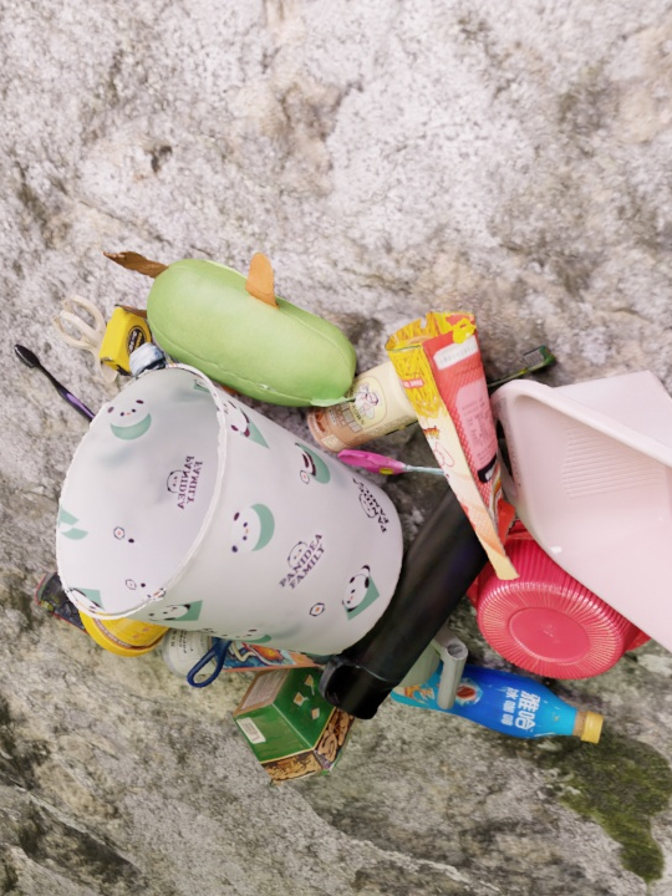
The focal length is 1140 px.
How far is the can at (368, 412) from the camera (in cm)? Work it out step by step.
Opposite edges: (310, 433), (403, 389)
Real span across the line of sight ≈ 9.2 cm
Apparent span = √((403 - 310)² + (433 - 389)²) = 103 px
Distance = focal length × real span / apparent span = 1140 × 9.2 / 103 = 101.8 cm
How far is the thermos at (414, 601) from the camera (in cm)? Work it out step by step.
Opposite edges: (468, 521), (339, 708)
Real span across the line of sight ≈ 21.5 cm
Apparent span = √((468 - 339)² + (708 - 521)²) = 227 px
Distance = focal length × real span / apparent span = 1140 × 21.5 / 227 = 108.0 cm
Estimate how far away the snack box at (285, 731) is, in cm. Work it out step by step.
Opposite edges: (260, 672), (328, 770)
Real span across the line of sight ≈ 14.5 cm
Apparent span = √((328 - 260)² + (770 - 672)²) = 119 px
Distance = focal length × real span / apparent span = 1140 × 14.5 / 119 = 138.9 cm
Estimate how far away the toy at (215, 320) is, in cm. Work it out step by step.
Opposite edges: (105, 253), (346, 399)
Real span across the line of sight ≈ 24.9 cm
Apparent span = √((346 - 105)² + (399 - 253)²) = 282 px
Distance = focal length × real span / apparent span = 1140 × 24.9 / 282 = 100.7 cm
